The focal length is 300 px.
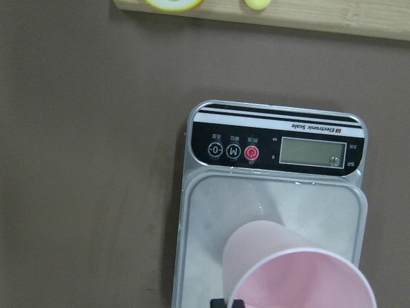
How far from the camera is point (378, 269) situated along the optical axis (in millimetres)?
282

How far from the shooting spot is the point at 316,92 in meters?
0.258

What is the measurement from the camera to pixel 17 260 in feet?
0.845

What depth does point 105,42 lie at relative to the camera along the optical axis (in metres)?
0.241

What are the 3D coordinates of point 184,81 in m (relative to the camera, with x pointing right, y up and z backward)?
(-0.017, 0.062, -0.249)

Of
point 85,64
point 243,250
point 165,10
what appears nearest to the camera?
point 243,250

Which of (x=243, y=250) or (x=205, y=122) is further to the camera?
(x=205, y=122)

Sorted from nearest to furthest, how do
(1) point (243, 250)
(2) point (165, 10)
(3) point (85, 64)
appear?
(1) point (243, 250)
(2) point (165, 10)
(3) point (85, 64)

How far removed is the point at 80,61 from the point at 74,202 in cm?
11.7

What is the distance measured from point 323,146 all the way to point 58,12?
9.37 inches

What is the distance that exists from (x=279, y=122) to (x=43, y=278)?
0.243m

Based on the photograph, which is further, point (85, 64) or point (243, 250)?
point (85, 64)

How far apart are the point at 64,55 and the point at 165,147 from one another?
4.31 inches

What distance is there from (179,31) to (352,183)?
0.621 feet

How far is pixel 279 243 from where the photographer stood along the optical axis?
0.182 meters

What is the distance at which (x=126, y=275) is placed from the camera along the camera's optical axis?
10.45 inches

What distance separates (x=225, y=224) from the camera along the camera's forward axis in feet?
0.742

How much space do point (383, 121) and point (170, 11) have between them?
0.670 ft

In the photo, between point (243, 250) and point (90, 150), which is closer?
point (243, 250)

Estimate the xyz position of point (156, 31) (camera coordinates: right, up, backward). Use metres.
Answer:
(-0.040, 0.101, -0.243)

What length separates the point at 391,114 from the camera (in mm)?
265

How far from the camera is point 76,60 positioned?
241mm

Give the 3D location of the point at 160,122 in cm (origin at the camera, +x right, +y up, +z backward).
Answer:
(-3.8, 2.8, -25.1)
